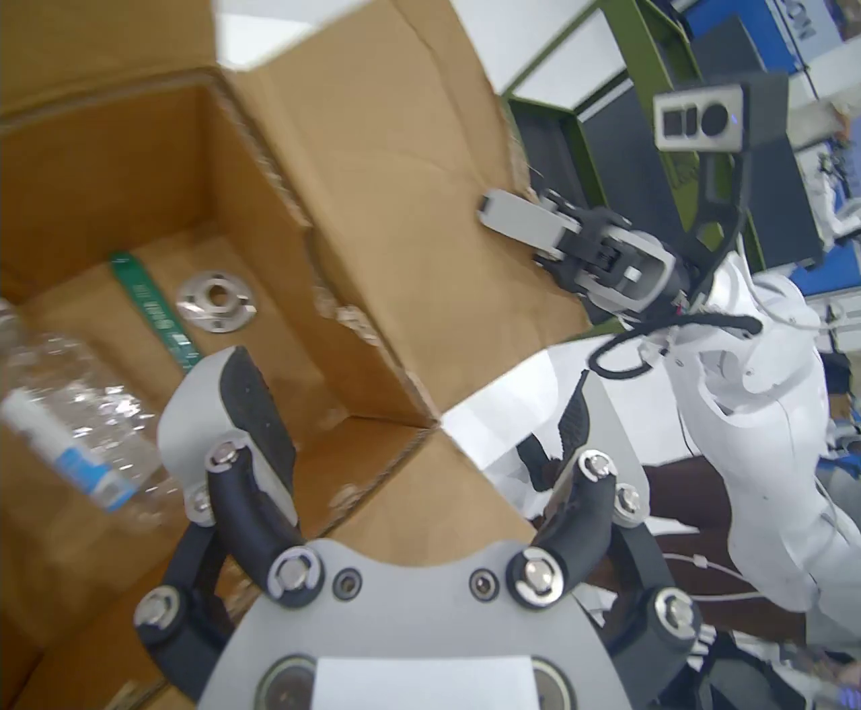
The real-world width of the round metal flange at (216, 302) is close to 5.6 centimetres.
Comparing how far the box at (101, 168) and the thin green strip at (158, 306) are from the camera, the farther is the thin green strip.
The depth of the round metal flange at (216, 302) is 28.2 centimetres.
